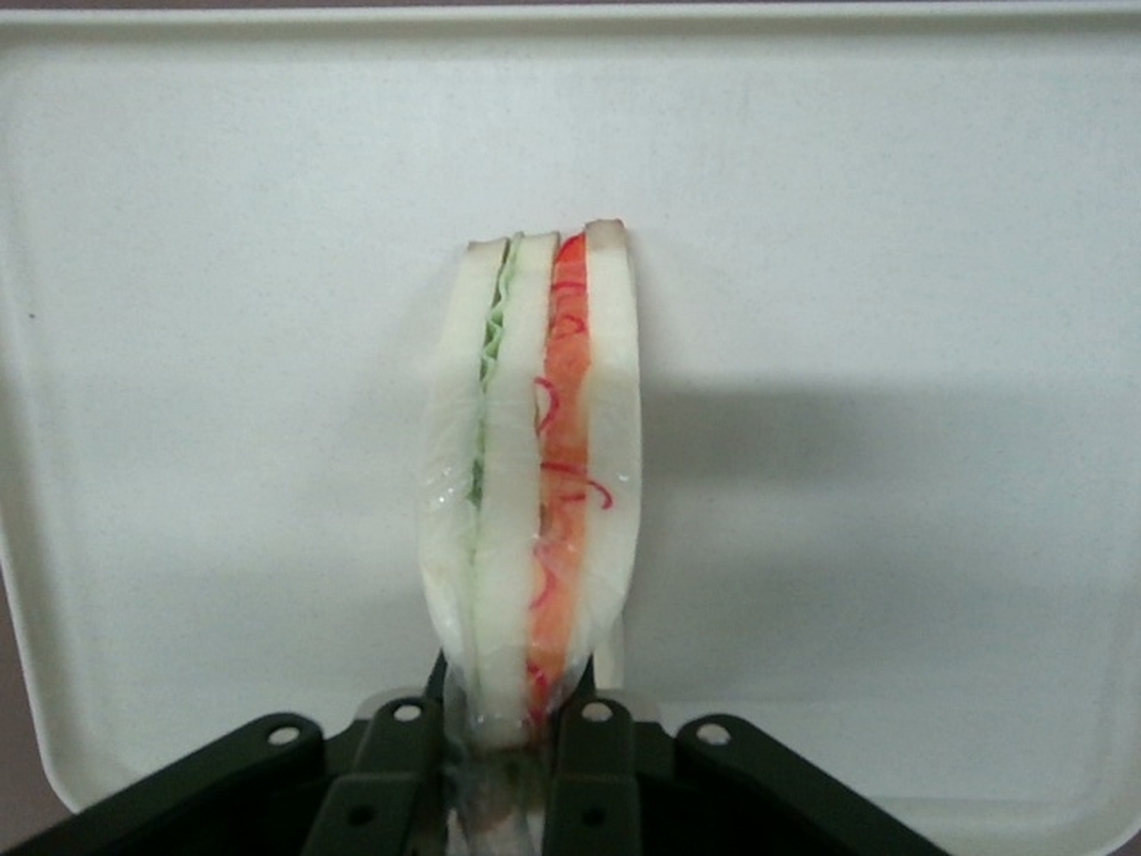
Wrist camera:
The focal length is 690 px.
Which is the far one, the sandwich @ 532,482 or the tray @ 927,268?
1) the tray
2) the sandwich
1) the tray
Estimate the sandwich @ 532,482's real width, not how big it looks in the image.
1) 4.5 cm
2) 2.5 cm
1) 4.5 cm
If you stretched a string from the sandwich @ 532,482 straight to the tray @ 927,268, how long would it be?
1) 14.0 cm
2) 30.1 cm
1) 14.0 cm
